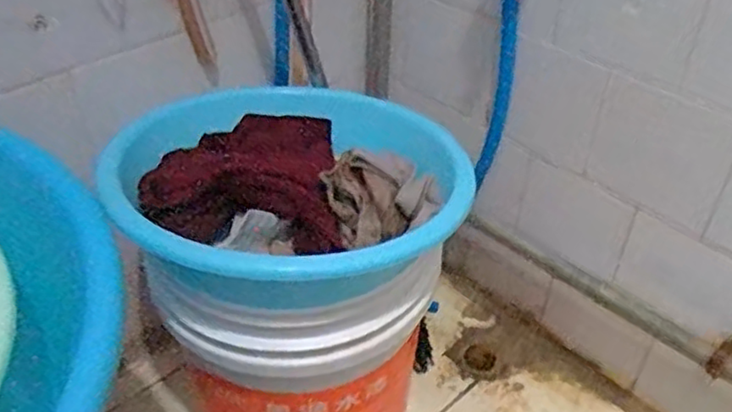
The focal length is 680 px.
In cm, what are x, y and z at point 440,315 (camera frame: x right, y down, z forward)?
(11.5, 16.8, 103.8)

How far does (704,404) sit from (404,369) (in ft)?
1.309

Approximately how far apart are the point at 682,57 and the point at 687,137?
0.087 metres

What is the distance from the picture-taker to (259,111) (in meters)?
0.776

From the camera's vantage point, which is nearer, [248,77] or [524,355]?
[248,77]

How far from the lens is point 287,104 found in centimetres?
78.1

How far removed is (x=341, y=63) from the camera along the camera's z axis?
106.3 cm

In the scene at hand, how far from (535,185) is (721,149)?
0.783 feet

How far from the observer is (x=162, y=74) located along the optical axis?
2.568 feet

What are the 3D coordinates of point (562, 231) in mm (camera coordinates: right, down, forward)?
(252, 33, 869)

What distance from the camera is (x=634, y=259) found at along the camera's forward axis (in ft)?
2.660

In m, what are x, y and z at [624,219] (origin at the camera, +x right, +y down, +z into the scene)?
(0.306, 0.017, 0.803)

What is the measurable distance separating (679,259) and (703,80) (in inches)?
8.46

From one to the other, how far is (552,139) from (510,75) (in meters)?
0.094

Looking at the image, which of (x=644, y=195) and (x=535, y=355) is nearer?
(x=644, y=195)

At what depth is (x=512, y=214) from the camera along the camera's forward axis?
3.030 ft

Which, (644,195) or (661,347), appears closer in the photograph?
(644,195)

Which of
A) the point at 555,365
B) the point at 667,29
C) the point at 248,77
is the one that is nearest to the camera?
the point at 667,29

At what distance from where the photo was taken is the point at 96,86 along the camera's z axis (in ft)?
2.417

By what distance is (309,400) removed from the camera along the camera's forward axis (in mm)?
674

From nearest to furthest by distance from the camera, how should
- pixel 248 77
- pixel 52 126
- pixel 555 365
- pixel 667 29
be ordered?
pixel 667 29, pixel 52 126, pixel 248 77, pixel 555 365

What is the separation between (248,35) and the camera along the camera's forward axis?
81.9cm

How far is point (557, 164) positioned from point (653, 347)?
279 millimetres
